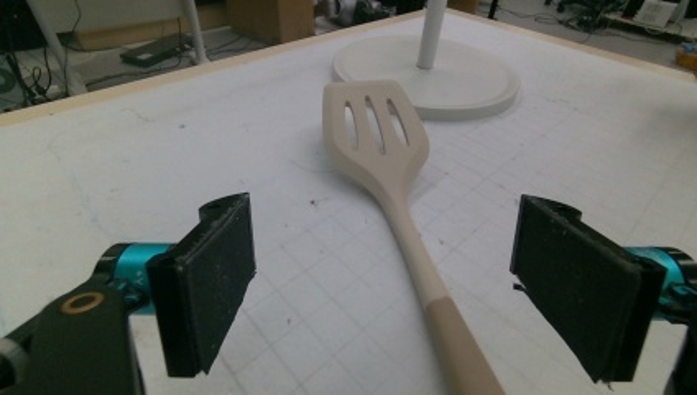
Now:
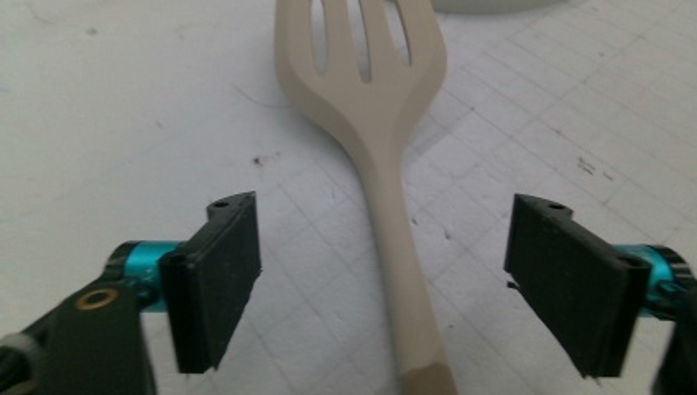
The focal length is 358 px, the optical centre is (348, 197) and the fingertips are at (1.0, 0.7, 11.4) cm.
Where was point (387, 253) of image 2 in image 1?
[406, 251]
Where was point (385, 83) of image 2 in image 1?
[394, 155]
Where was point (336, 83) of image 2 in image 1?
[364, 154]
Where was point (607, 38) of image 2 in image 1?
[524, 136]
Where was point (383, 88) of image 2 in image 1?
[393, 158]
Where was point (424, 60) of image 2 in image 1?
[416, 143]
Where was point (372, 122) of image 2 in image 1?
[388, 176]
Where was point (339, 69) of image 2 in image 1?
[366, 147]
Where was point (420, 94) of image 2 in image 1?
[415, 162]
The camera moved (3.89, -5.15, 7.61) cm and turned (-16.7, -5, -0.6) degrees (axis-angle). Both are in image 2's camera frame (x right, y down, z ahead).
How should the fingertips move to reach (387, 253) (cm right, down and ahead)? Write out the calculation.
Same point in image 1: (406, 251)
Lens distortion: small
With the camera's turn undone = (406, 251) rotated by (16.7, 5, 0.6) degrees = (439, 147)
Shift in y = 147 - 253 = -106 px
Pixels from centre = 147 - 197 = -50 px
Depth = (focal length · move down - pixels from centre · move ahead) / shift = (358 · (-5.15) - (-50) · 7.61) / (-106) = (-1843.7 - (-380.5)) / (-106) = -1463.2 / (-106) = 13.8 cm
Right of the camera = (x - centre x) · depth / focal length = (387 - 348) · 13.8 / 358 = 1.5 cm
Down from the camera = (y - centre y) · depth / focal length = (253 - 197) · 13.8 / 358 = 2.2 cm
From the fingertips = (right, down, depth) - fingertips = (1.5, 2.2, 13.8) - (1.0, 0.7, 11.4) = (0.5, 1.5, 2.4) cm
If I closed now, would that point be between the fingertips? no
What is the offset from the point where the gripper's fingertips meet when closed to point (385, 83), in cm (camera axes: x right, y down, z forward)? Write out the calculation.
Same point in image 1: (394, 155)
Lens distortion: small
With the camera's turn undone = (394, 155) rotated by (16.7, 5, 0.6) degrees = (433, 41)
Shift in x = 433 - 385 = 48 px
Pixels from centre = 433 - 348 = 85 px
Depth = (focal length · move right - pixels from centre · move ahead) / shift = (358 · 3.89 - 85 · 7.61) / 48 = (1392.62 - 646.85) / 48 = 745.77 / 48 = 15.5 cm
Right of the camera = (x - centre x) · depth / focal length = (385 - 348) · 15.5 / 358 = 1.6 cm
Down from the camera = (y - centre y) · depth / focal length = (83 - 197) · 15.5 / 358 = -4.9 cm
From the fingertips = (right, down, depth) - fingertips = (1.6, -4.9, 15.5) - (1.0, 0.7, 11.4) = (0.6, -5.6, 4.1) cm
If I closed now, would that point be between the fingertips? no
